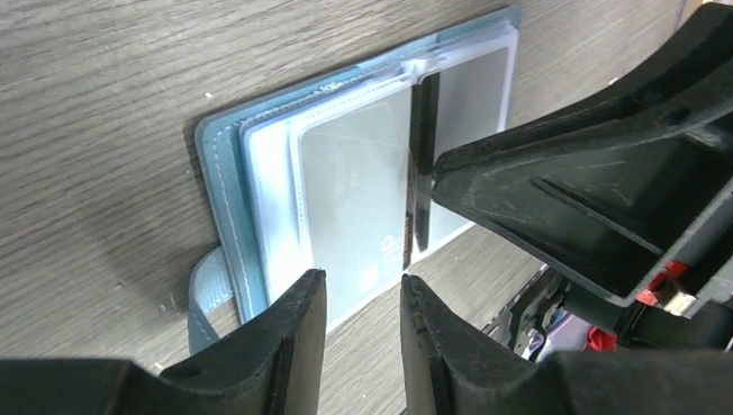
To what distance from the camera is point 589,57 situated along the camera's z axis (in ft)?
1.00

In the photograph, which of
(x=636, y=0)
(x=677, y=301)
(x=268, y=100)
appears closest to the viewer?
(x=268, y=100)

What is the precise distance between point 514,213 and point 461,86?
5.6 cm

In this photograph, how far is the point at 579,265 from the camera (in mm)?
178

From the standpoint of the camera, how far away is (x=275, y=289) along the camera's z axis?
0.16 m

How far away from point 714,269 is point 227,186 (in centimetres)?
15.8

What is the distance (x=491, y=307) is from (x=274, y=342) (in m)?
0.30

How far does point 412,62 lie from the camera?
0.566 feet

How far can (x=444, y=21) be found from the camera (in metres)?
0.18

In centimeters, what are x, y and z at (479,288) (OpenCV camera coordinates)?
(7.7, 5.5, 32.9)

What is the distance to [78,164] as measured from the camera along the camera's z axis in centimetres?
10.9

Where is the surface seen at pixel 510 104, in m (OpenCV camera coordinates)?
(0.074, -0.053, 0.251)

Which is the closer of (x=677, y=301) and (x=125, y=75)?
(x=125, y=75)

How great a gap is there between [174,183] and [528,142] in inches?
4.82

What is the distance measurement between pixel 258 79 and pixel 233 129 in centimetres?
1.6

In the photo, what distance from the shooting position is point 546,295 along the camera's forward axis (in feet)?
1.41

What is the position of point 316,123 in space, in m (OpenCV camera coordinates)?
(-0.015, -0.026, 0.149)

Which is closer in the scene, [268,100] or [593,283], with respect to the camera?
[268,100]

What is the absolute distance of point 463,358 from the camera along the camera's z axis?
7.7 cm

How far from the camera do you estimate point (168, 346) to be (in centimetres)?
14.9

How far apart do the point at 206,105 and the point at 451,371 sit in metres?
0.09

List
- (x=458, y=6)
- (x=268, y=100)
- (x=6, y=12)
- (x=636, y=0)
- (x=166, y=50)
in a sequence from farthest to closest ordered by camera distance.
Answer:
1. (x=636, y=0)
2. (x=458, y=6)
3. (x=268, y=100)
4. (x=166, y=50)
5. (x=6, y=12)

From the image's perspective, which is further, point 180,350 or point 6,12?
point 180,350
